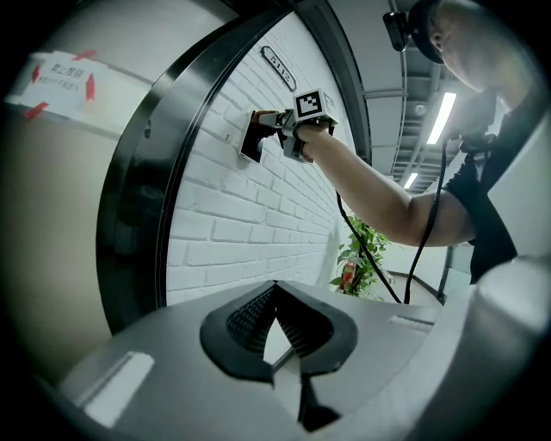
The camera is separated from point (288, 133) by 25.8cm.
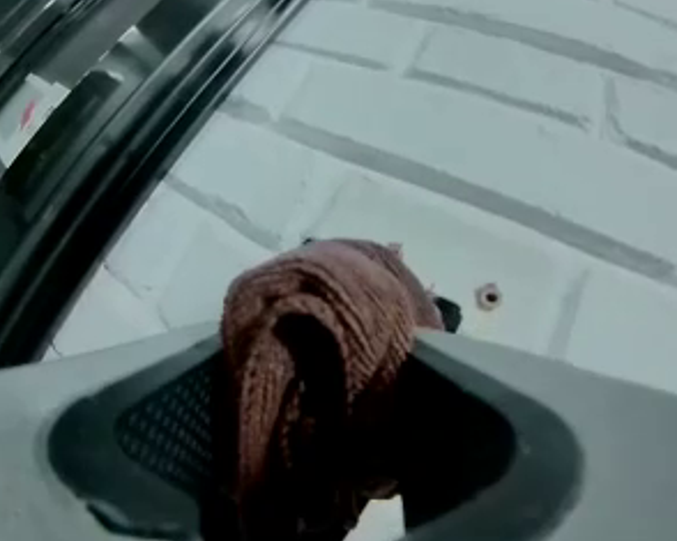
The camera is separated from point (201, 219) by 19.0cm.
